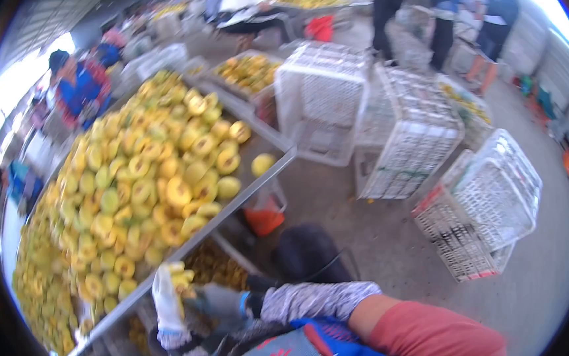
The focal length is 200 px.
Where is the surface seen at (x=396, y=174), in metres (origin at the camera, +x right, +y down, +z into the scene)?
(0.421, -0.009, 0.687)

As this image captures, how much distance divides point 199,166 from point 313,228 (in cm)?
34.8

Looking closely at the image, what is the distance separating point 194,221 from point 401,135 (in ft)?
1.975

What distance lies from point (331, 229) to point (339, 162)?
336 mm

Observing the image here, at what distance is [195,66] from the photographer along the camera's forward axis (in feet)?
3.888

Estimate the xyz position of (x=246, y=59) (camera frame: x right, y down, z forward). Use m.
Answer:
(-0.238, -0.702, 1.055)

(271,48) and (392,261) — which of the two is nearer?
(392,261)

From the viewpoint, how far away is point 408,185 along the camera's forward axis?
738 mm

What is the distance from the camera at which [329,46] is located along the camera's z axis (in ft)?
2.369

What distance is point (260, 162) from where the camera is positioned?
1.791ft

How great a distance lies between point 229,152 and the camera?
1.843ft

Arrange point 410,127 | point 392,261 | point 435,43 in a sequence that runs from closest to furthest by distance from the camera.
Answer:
point 410,127
point 392,261
point 435,43

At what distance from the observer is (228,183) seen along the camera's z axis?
54.3 cm

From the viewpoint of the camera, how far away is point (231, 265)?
67.3cm

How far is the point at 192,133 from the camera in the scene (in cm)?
56.5

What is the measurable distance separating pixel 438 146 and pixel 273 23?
166.5 centimetres

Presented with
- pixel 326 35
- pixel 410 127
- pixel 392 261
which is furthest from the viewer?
pixel 326 35

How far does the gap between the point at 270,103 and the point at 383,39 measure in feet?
3.771

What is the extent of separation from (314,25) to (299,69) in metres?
1.355

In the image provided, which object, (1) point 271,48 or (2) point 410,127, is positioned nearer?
(2) point 410,127

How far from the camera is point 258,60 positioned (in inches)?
41.56

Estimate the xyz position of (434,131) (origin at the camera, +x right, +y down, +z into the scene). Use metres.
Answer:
(0.457, -0.134, 0.485)
